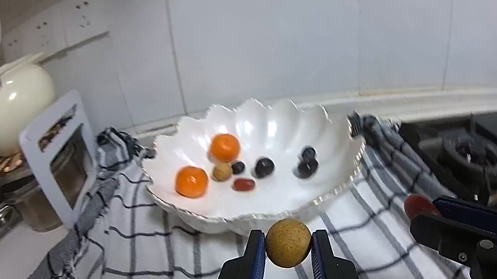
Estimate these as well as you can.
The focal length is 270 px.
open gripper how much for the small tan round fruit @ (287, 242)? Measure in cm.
2.0 cm.
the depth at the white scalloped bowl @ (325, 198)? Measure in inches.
9.4 in.
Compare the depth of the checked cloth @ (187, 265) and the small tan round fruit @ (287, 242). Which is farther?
The checked cloth.
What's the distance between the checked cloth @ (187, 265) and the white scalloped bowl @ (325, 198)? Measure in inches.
6.4 in.
